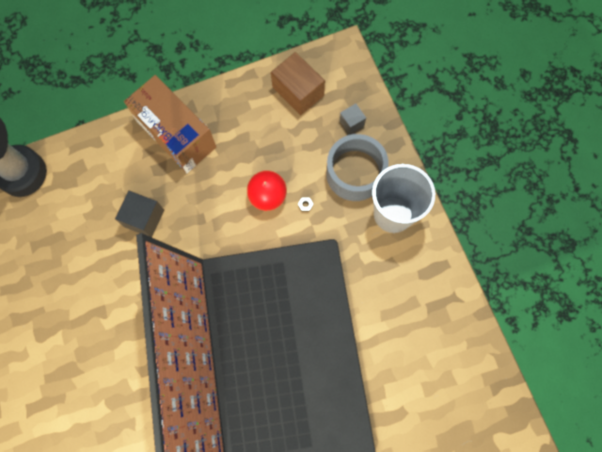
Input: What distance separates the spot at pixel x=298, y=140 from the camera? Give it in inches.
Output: around 37.5 inches
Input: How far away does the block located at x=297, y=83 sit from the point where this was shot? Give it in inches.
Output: around 36.3 inches
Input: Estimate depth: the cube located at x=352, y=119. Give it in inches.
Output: around 36.6 inches
